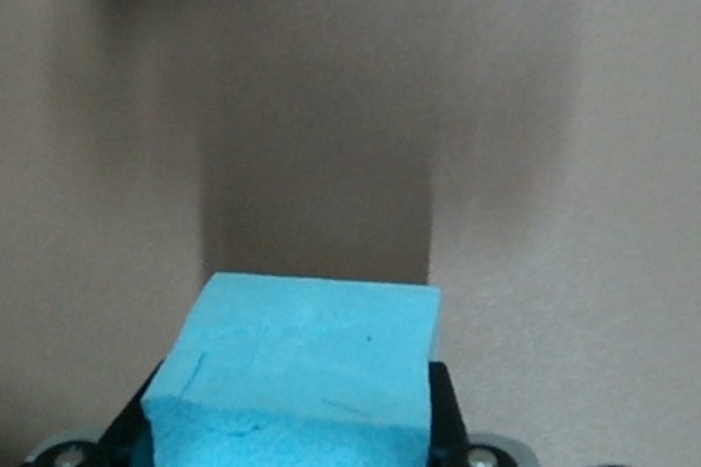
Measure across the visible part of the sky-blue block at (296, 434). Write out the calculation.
Real size ≈ 5.1 cm
Edges: (153, 426), (427, 443)
Size in pixels = √((427 − 153)² + (443 − 426)²) = 275 px
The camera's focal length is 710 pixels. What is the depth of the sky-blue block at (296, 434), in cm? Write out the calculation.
Depth = focal length × real size / size in pixels = 710 × 5.1 / 275 = 13.2 cm
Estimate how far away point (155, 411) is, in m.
0.130
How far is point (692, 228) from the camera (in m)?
0.190
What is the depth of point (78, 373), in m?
0.219
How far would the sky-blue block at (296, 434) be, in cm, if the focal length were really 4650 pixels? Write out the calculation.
Depth = focal length × real size / size in pixels = 4650 × 5.1 / 275 = 86.2 cm
